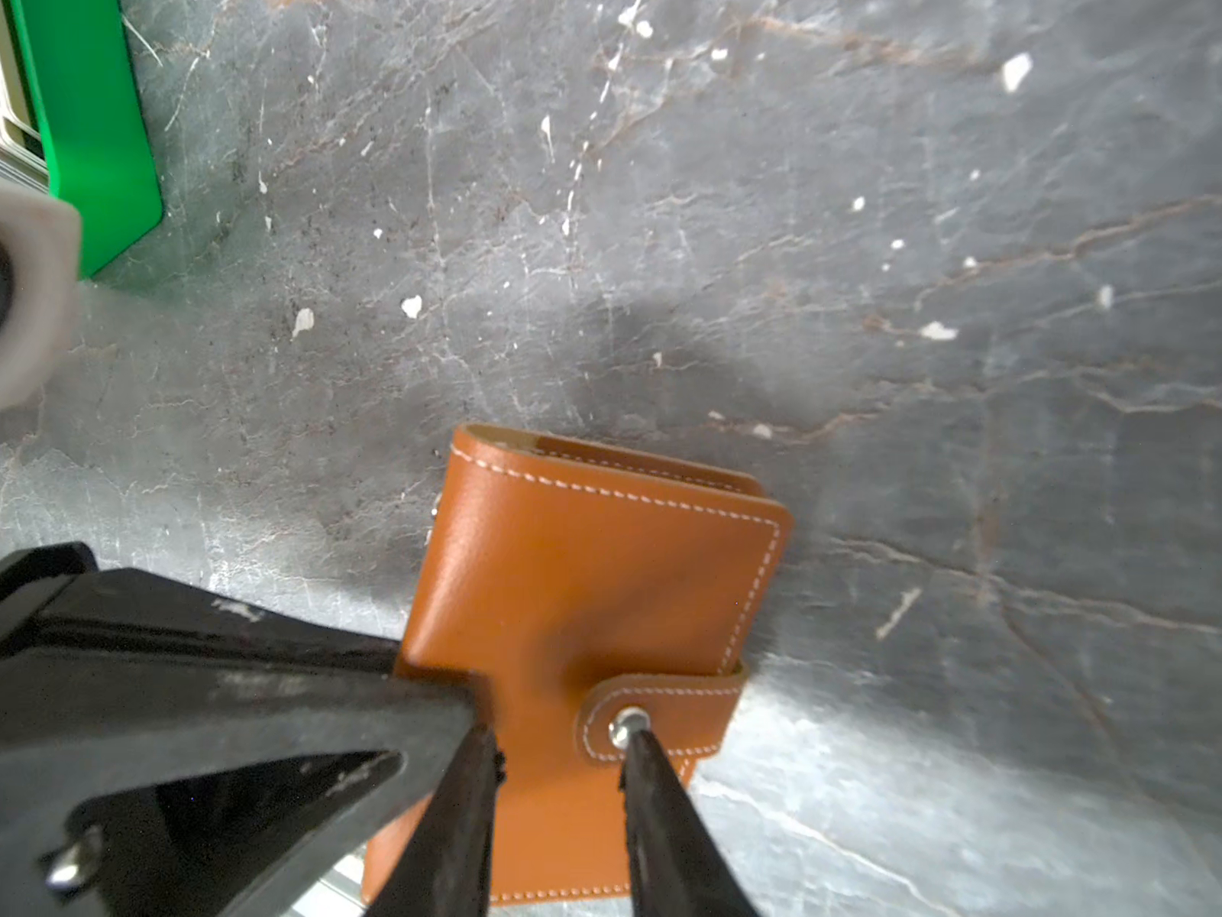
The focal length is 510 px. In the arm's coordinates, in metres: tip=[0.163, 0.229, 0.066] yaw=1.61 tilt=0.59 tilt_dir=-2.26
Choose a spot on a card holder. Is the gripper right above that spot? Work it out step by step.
Card holder: at (600, 562)
Going straight down, the gripper lands at: (582, 718)
Gap right in the image: about 0.004 m
Gap up in the image: about 0.032 m
Image right, in the arm's axes = (cos(yaw), sin(yaw)) = (cos(1.61), sin(1.61)) = (-0.039, 0.999)
Image up, in the arm's axes = (-sin(yaw), cos(yaw)) = (-0.999, -0.039)
Move = gap right * image right + gap up * image up = 0.004 * (-0.039, 0.999) + 0.032 * (-0.999, -0.039) = (-0.032, 0.003) m
New position = tip + move = (0.163, 0.229) + (-0.032, 0.003) = (0.131, 0.232) m
Distance to move = sqrt((-0.032)^2 + 0.003^2) = 0.032 m
Lined up (within 0.02 m)? 0.032 >= 0.02, so no
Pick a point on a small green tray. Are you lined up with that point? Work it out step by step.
Small green tray: at (70, 33)
Going straight down, the gripper lands at: (582, 718)
Gap right in the image: about -0.220 m
Gap up in the image: about 0.195 m
Image right, in the arm's axes = (cos(yaw), sin(yaw)) = (cos(1.61), sin(1.61)) = (-0.039, 0.999)
Image up, in the arm's axes = (-sin(yaw), cos(yaw)) = (-0.999, -0.039)
Move = gap right * image right + gap up * image up = -0.220 * (-0.039, 0.999) + 0.195 * (-0.999, -0.039) = (-0.186, -0.227) m
New position = tip + move = (0.163, 0.229) + (-0.186, -0.227) = (-0.023, 0.002) m
Distance to move = sqrt((-0.186)^2 + (-0.227)^2) = 0.293 m
Lined up (within 0.02 m)? 0.293 >= 0.02, so no
